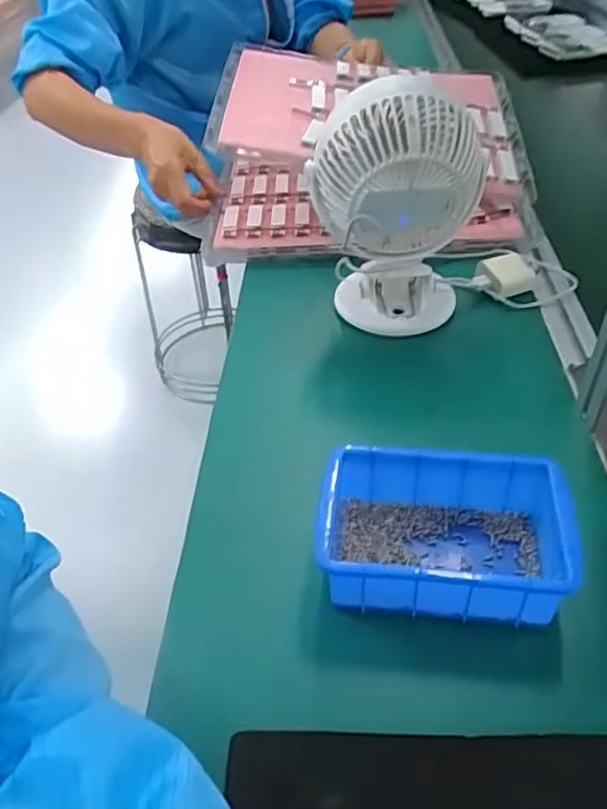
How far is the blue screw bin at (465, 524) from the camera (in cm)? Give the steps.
Endpoints: (316, 522), (580, 546)
Real size: about 16.5 cm
Apparent size = sqrt((580 - 316)^2 + (546 - 522)^2) = 265 px
Focal length: about 640 px
Depth = focal length * real size / apparent size = 640 * 16.5 / 265 = 39.8 cm
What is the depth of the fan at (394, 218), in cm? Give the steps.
Endpoints: (400, 72), (400, 338)
Real size: about 24.3 cm
Apparent size = 338 - 72 = 266 px
Depth = focal length * real size / apparent size = 640 * 24.3 / 266 = 58.5 cm
